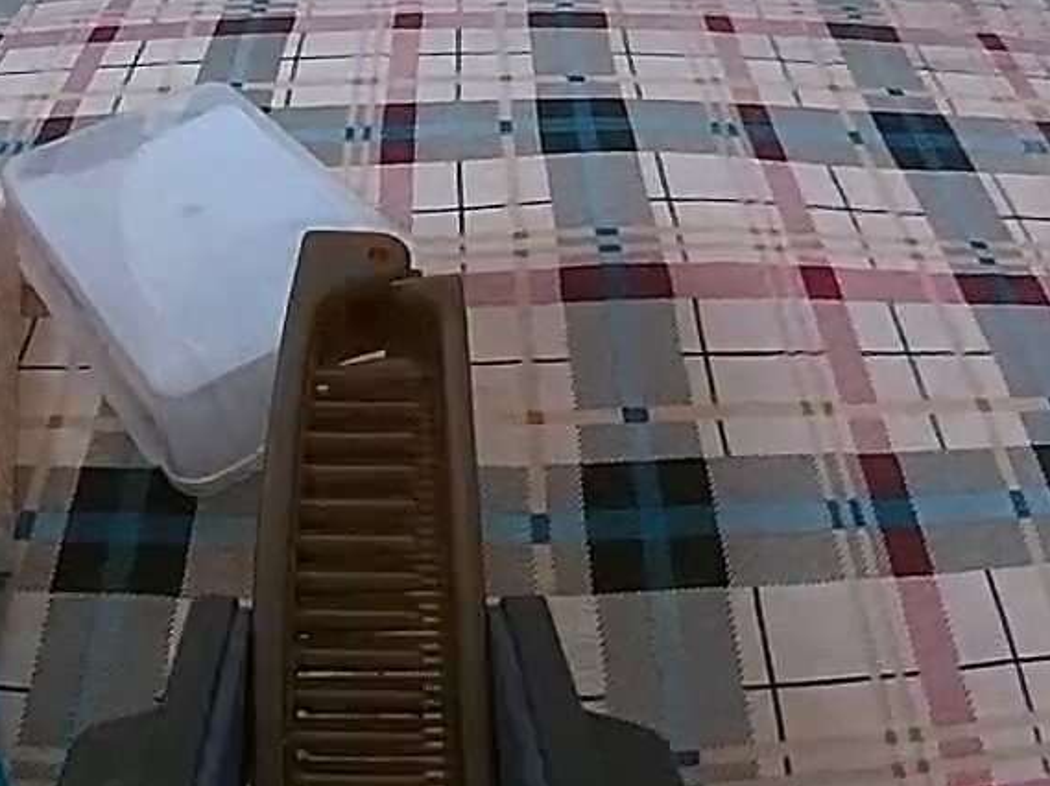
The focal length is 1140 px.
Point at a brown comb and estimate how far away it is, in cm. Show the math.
Location: (366, 526)
Edge pixels: (251, 630), (487, 621)
Size in pixels = sqrt((487 - 251)^2 + (630 - 621)^2) = 236 px
True size: about 2.4 cm
Distance from the camera = focal length * true size / size in pixels = 1140 * 2.4 / 236 = 11.6 cm
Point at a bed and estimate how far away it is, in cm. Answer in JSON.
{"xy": [993, 250], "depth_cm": 21.3}
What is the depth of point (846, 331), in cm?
19.8
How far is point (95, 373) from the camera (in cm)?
19.0
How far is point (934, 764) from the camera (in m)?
0.135
